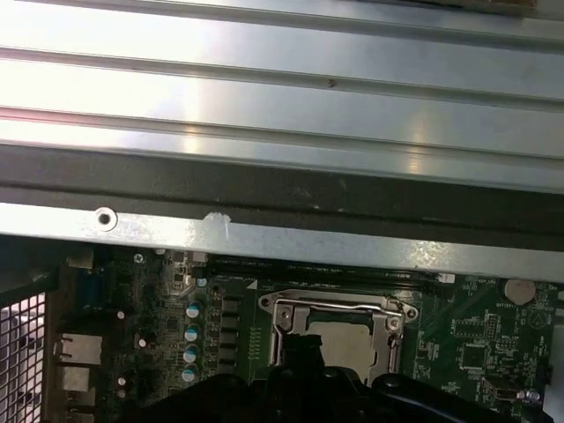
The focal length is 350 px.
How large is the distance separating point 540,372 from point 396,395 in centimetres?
19.2

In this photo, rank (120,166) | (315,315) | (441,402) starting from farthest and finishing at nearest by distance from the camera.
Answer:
(315,315), (441,402), (120,166)

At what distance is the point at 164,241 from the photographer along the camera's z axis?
0.071 metres

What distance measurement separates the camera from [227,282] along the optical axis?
223 mm

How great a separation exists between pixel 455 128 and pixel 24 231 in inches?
9.89

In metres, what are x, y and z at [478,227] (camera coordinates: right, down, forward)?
(0.041, 0.003, 0.072)

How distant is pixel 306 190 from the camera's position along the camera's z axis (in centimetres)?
7.0

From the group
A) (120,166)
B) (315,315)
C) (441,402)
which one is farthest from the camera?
(315,315)

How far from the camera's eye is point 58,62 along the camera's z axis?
233 millimetres

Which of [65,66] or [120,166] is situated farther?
[65,66]

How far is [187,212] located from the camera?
7.1cm

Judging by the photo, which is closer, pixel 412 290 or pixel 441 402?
pixel 441 402

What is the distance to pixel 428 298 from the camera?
0.225 meters

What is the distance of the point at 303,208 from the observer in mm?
71

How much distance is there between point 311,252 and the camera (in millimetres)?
72

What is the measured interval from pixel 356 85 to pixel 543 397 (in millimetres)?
243

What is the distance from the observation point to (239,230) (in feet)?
0.234

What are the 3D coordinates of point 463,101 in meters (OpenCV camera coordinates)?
(0.127, -0.079, 0.240)

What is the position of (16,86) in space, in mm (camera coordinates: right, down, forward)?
(-179, -87, 234)

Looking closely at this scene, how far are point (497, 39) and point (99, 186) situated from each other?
0.909 feet

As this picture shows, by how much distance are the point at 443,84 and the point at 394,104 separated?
1.44 inches

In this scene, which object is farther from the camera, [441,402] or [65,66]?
[65,66]

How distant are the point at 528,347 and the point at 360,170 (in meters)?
0.161
